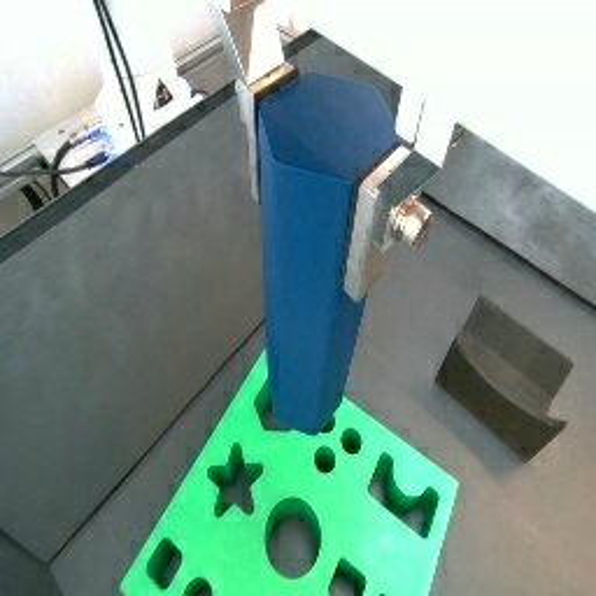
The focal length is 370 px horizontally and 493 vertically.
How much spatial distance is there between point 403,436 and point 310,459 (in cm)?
13.0

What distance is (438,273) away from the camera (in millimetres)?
546

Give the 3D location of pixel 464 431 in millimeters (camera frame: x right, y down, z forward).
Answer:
(207, 118, 432)

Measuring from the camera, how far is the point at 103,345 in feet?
1.296

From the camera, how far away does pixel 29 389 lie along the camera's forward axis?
0.357 m

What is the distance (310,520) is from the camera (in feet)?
1.212

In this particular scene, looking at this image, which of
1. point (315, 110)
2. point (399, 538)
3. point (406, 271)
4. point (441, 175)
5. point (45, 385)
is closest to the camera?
point (315, 110)

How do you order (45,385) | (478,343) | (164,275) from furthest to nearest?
(478,343)
(164,275)
(45,385)

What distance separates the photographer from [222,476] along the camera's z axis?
384 millimetres

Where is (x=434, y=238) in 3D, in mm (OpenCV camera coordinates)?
(229, -74, 580)

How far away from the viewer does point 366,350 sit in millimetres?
485

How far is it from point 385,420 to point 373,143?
1.191 ft

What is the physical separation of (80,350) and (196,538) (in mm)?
191

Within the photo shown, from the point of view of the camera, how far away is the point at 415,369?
1.551 ft

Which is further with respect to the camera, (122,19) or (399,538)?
(122,19)

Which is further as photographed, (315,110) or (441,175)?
(441,175)

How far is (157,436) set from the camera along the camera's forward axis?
1.399 feet

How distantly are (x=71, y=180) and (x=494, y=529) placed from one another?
0.723 m

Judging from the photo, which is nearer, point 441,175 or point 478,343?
point 478,343

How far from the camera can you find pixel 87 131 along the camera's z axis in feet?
2.014

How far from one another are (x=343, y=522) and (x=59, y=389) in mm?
302

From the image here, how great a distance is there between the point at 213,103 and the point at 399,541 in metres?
0.430

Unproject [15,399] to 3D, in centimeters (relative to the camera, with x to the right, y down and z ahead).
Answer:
(-26.8, 7.2, 35.0)
